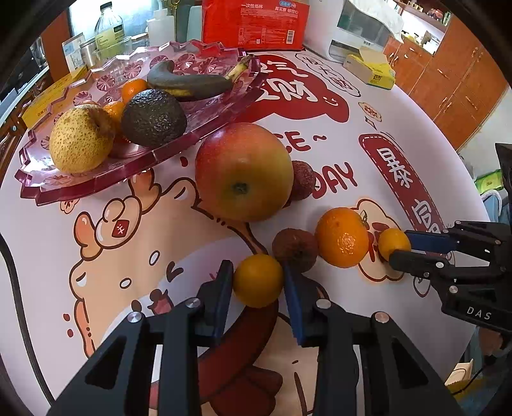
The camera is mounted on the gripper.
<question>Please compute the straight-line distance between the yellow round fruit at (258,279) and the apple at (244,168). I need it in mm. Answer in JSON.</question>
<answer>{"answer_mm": 65}</answer>
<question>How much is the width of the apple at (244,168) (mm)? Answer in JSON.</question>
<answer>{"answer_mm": 64}</answer>
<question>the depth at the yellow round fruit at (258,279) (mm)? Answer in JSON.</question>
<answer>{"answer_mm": 109}</answer>
